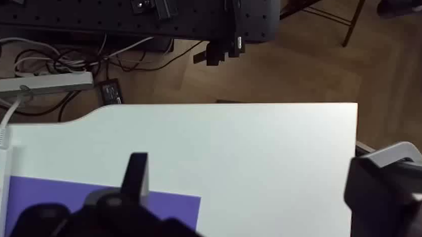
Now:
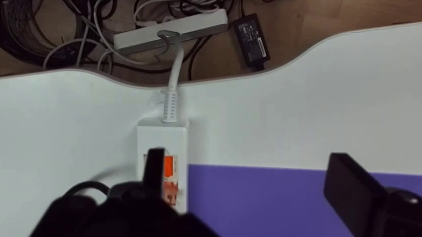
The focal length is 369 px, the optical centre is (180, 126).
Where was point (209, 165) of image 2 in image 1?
[25, 177]
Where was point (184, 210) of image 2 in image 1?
[0, 202]
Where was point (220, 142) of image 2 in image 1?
[33, 162]
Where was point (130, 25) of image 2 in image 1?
[10, 73]
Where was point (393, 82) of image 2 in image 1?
[140, 135]
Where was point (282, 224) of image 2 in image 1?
hidden
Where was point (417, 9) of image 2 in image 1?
[234, 92]
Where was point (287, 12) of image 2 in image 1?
[142, 81]
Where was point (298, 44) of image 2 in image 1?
hidden
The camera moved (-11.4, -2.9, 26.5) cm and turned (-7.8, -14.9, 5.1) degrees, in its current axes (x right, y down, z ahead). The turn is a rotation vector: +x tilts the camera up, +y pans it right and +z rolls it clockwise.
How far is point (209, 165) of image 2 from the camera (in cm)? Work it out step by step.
In image 1: (25, 177)
Lens distortion: small
Without the rotation = (25, 177) rotated by (7.8, 14.9, -5.1) degrees = (132, 133)
Parallax in x = 132 - 209 = -77 px
Pixels from centre = 132 - 180 = -48 px
Depth = (focal length × move right - pixels from centre × move ahead) / parallax = (369 × (-11.4) - (-48) × 26.5) / (-77) = (-4206.6 - (-1272)) / (-77) = -2934.6 / (-77) = 38.1 cm
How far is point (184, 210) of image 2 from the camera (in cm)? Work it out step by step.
In image 1: (0, 202)
Lens distortion: small
Without the rotation = (0, 202) rotated by (7.8, 14.9, -5.1) degrees = (114, 157)
Parallax in x = 114 - 184 = -70 px
Pixels from centre = 114 - 180 = -66 px
Depth = (focal length × move right - pixels from centre × move ahead) / parallax = (369 × (-11.4) - (-66) × 26.5) / (-70) = (-4206.6 - (-1749)) / (-70) = -2457.6 / (-70) = 35.1 cm
